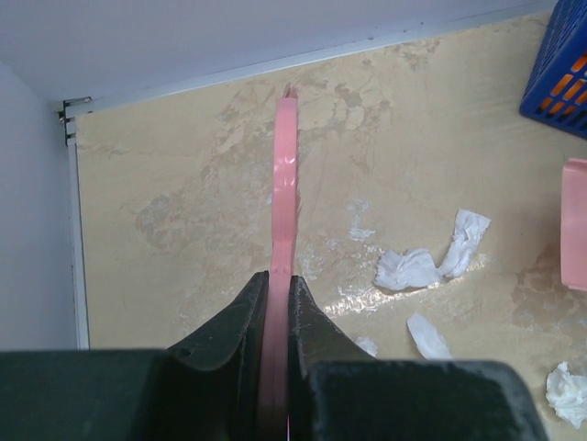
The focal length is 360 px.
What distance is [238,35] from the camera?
518 millimetres

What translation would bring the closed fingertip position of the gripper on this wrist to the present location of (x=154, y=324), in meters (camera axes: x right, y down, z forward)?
(-0.162, 0.095, 0.270)

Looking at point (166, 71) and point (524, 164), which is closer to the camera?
point (524, 164)

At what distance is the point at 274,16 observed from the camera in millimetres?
505

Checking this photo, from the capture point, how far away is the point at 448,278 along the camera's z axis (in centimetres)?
43.4

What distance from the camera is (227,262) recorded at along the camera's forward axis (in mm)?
444

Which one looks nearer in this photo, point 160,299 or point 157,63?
point 160,299

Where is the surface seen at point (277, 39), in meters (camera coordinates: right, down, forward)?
(-0.033, -0.280, 0.540)

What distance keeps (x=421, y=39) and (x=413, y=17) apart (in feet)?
0.136

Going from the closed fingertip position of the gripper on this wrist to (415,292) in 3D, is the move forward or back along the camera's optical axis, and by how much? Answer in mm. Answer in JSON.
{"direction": "forward", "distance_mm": 280}

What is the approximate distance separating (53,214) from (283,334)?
18.62 inches

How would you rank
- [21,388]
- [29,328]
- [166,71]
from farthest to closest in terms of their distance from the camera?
[166,71] → [29,328] → [21,388]

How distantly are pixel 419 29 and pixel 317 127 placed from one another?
254mm

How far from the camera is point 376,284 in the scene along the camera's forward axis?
431 mm

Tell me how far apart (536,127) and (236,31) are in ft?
1.481

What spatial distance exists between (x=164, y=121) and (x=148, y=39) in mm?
109

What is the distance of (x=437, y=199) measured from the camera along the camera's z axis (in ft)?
1.541

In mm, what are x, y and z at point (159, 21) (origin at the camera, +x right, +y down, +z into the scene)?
(-185, -266, 467)

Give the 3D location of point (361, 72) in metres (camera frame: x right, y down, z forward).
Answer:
(0.095, -0.230, 0.544)

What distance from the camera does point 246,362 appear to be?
8.2cm

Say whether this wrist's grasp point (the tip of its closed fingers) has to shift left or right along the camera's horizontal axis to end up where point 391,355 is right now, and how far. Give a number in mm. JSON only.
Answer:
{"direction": "right", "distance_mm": 113}

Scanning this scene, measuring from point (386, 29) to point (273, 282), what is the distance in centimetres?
57.8

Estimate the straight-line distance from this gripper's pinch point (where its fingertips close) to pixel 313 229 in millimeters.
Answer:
311

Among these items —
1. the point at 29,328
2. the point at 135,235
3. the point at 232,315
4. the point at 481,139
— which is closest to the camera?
the point at 232,315

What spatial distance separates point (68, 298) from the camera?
0.438 metres

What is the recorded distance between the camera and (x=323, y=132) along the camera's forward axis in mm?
507
